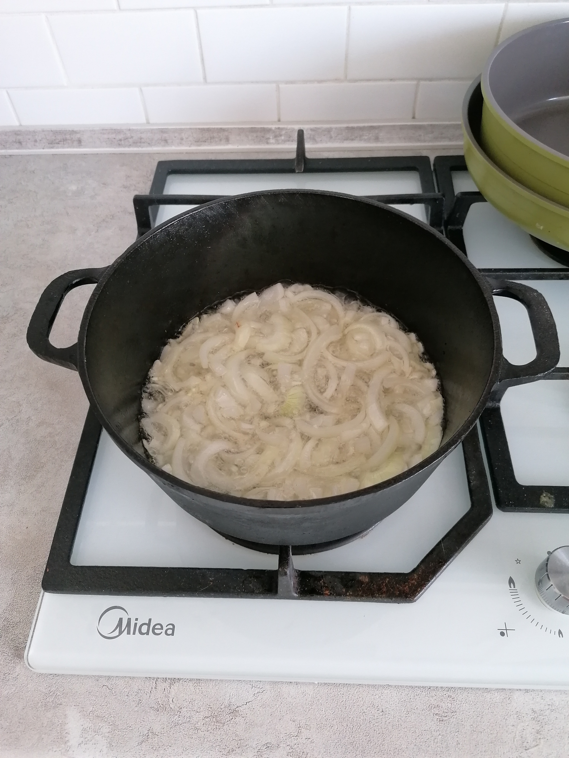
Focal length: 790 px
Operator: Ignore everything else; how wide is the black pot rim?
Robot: about 240 mm
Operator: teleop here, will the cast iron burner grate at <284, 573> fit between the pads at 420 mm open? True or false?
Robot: true
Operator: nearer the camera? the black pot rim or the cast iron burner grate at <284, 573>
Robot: the black pot rim
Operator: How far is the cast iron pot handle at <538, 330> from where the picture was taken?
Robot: about 516 mm
